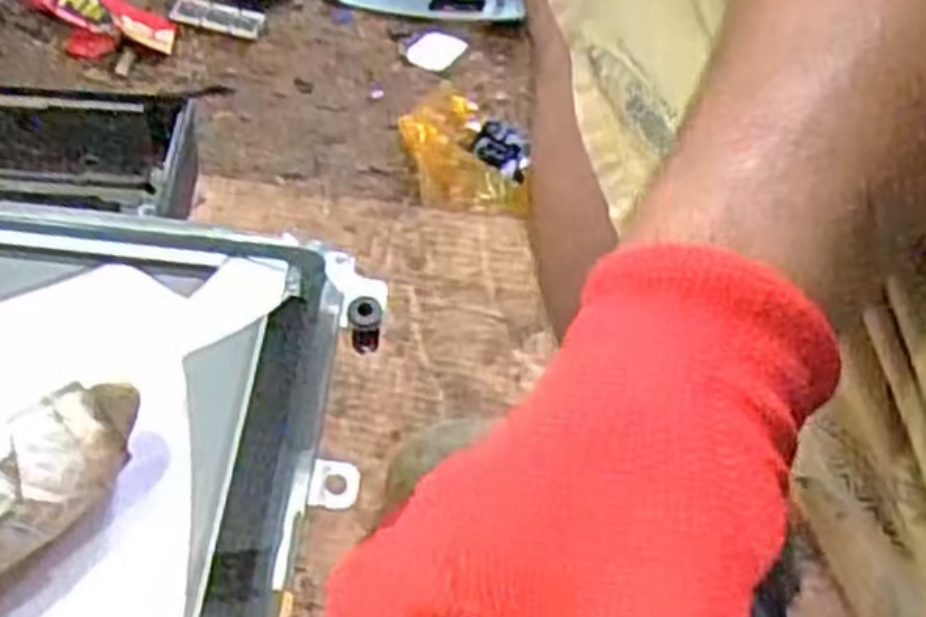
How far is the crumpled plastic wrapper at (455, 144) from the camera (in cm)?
89.4
